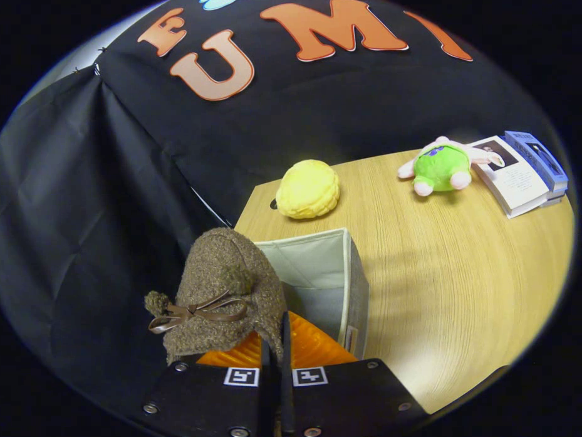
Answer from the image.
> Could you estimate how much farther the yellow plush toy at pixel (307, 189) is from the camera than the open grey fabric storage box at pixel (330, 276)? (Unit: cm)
16.3 cm behind.
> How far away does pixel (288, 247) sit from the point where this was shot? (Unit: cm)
25.6 cm or so.
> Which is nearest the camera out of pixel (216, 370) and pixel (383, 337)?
That's pixel (216, 370).
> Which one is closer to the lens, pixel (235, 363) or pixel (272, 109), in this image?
Pixel (235, 363), I think.
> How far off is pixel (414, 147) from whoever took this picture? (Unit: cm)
That's 56.4 cm.
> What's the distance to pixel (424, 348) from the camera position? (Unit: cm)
The camera is 19.5 cm from pixel (424, 348).
